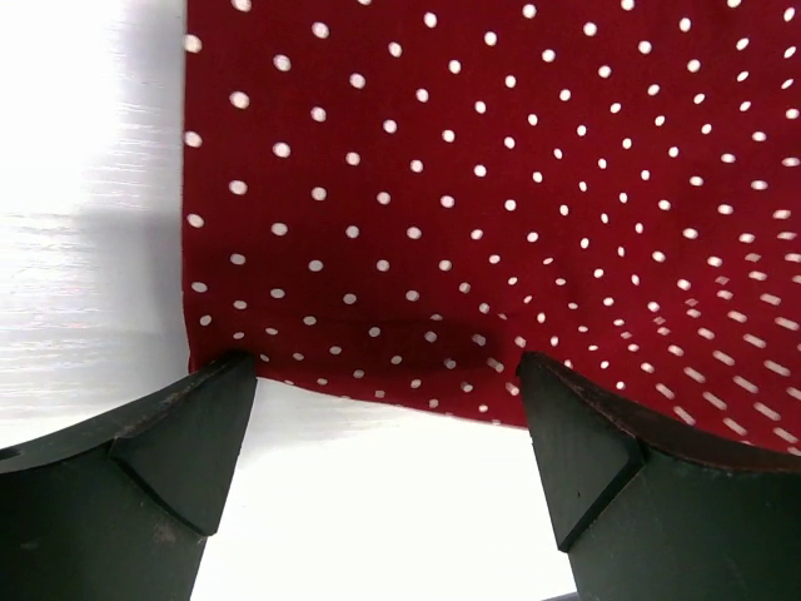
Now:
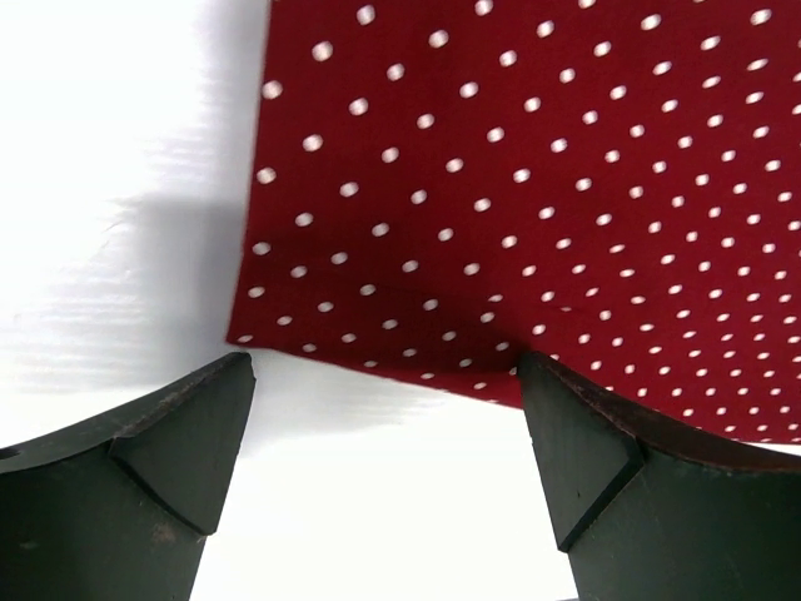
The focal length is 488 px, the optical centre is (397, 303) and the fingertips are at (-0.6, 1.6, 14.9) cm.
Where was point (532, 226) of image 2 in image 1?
[464, 246]
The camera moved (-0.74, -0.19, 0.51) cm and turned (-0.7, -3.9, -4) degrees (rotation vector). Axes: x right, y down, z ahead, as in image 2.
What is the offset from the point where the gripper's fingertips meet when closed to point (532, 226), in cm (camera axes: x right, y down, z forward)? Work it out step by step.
Match in image 1: (464, 246)
Lens distortion: small
With the camera's turn undone = (464, 246) rotated by (0.7, 3.9, 4) degrees = (502, 245)
Disparity in x = 502 - 532 = -30 px
Pixels from centre = 502 - 397 = 105 px
Depth = (focal length × move right - pixels from centre × move ahead) / disparity = (488 × (-0.74) - 105 × 0.51) / (-30) = (-361.12 - 53.55) / (-30) = -414.67 / (-30) = 13.8 cm
Right of the camera = (x - centre x) × depth / focal length = (532 - 397) × 13.8 / 488 = 3.8 cm
Down from the camera = (y - centre y) × depth / focal length = (226 - 303) × 13.8 / 488 = -2.2 cm
From the fingertips = (right, down, depth) - fingertips = (3.8, -2.2, 13.8) - (-0.6, 1.6, 14.9) = (4.4, -3.8, -1.1) cm
Between the fingers? no
